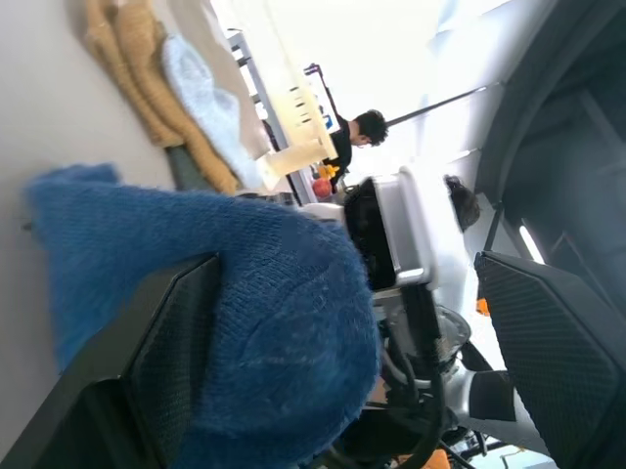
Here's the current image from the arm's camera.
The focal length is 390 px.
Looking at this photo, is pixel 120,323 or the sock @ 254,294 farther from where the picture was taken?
sock @ 254,294
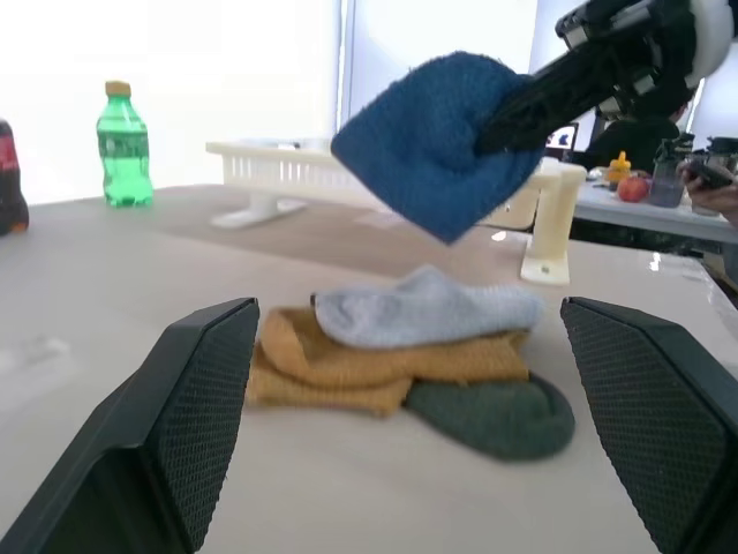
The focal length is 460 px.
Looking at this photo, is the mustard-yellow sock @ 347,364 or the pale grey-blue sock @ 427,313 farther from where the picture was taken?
pale grey-blue sock
